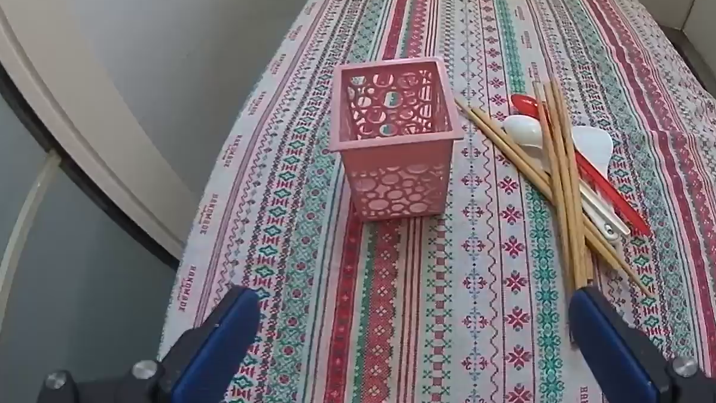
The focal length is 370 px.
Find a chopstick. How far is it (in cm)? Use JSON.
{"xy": [530, 169], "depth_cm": 31.0}
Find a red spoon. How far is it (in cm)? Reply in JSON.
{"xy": [527, 105], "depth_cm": 35.1}
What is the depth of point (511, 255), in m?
0.272
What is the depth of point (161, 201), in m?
0.314
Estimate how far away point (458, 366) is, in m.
0.226
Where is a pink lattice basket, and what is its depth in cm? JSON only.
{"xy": [394, 118], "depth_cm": 28.5}
